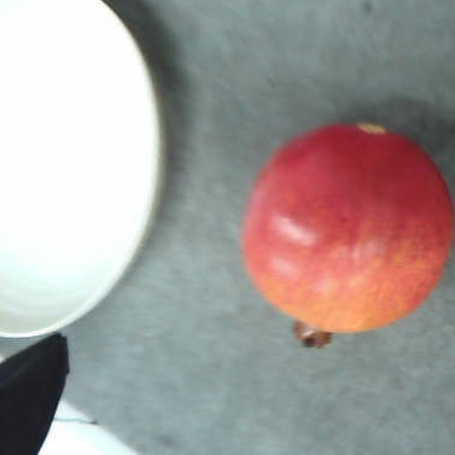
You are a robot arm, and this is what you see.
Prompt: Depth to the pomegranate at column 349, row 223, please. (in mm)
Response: 178 mm

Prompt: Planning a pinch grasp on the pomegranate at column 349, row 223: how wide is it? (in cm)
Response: 7.7 cm

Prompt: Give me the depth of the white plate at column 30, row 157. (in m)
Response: 0.333 m

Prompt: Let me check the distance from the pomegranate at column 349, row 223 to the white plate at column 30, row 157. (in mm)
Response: 235 mm

